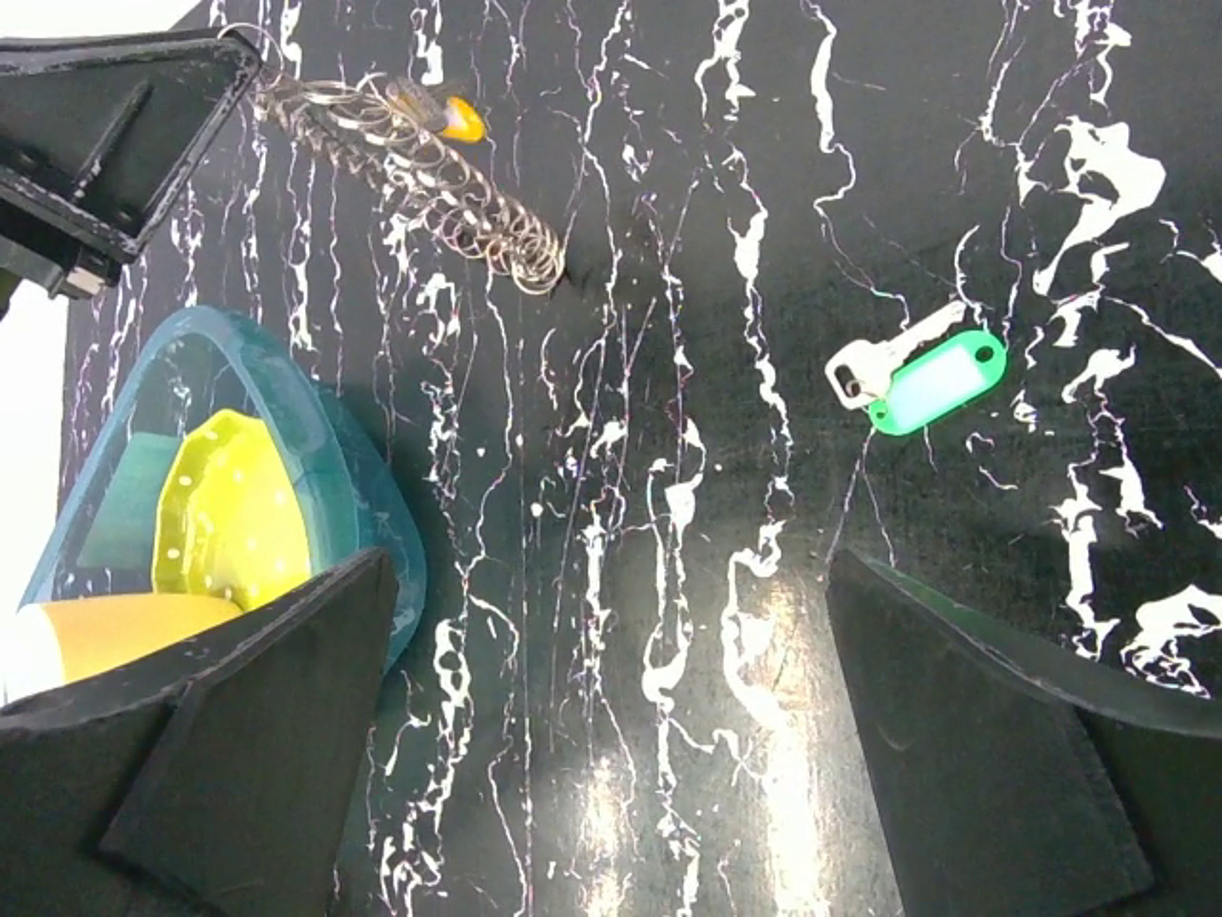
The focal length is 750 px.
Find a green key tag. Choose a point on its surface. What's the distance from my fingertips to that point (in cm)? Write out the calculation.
Where the fingertips would meet: pixel (609, 564), depth ≈ 14.9 cm
Green key tag: pixel (961, 367), depth ≈ 25.5 cm
Ahead = object depth - fingertip depth = 25.5 - 14.9 = 10.6 cm
Right of the fingertips ≈ 11.9 cm
Down from the fingertips ≈ -5.3 cm
Distance = √(ahead² + right² + down²) = √(10.6² + 11.9² + (-5.3)²) = 16.8 cm
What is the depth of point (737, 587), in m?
0.300
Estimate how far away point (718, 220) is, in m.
0.318
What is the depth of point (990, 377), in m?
0.250
